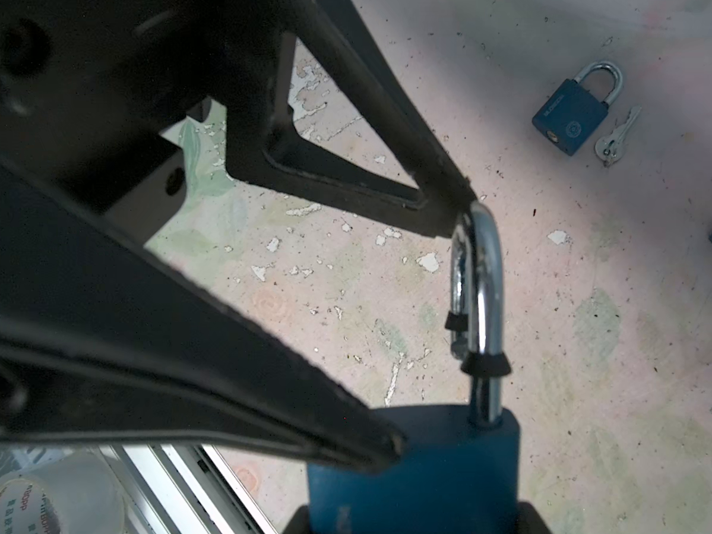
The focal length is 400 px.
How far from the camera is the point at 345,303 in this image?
12.28 inches

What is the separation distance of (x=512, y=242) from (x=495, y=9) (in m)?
0.161

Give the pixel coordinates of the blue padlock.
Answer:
[415, 479]

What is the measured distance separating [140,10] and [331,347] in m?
0.252

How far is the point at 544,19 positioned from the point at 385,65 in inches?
10.42

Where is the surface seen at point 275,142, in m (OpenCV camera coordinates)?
(-0.021, -0.032, 0.119)

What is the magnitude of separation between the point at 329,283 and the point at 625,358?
0.716 ft

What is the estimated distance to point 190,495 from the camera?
34.8 centimetres

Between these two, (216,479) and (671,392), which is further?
(216,479)

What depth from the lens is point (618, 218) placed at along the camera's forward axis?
10.18 inches

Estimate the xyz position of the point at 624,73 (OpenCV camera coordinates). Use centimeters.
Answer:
(18.9, -12.6, 26.7)

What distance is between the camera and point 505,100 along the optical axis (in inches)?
11.26

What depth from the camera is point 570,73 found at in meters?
0.276

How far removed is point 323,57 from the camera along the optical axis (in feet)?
0.294

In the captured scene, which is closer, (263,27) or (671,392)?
(263,27)

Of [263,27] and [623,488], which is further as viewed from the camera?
[623,488]

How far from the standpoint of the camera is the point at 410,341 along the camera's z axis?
11.63 inches

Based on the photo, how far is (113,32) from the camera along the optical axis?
82 millimetres
